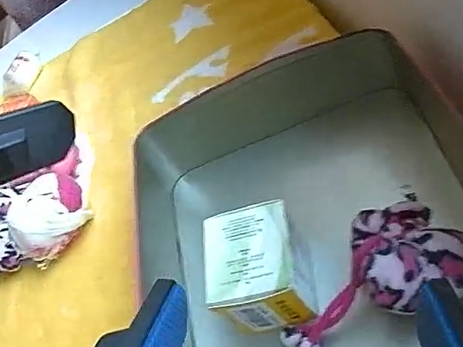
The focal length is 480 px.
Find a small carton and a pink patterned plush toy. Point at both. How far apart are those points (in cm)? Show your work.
Small carton: at (252, 253), depth ≈ 22.6 cm
Pink patterned plush toy: at (407, 245), depth ≈ 20.6 cm
Offset across the image ≈ 7.1 cm
Depth offset = 22.6 − 20.6 = 2.0 cm
Distance = √(offset across the image² + depth offset²) = √(7.1² + 2.0²) = 7.4 cm
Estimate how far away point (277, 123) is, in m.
0.321
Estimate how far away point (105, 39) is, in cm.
50.1
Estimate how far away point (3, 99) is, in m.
0.518
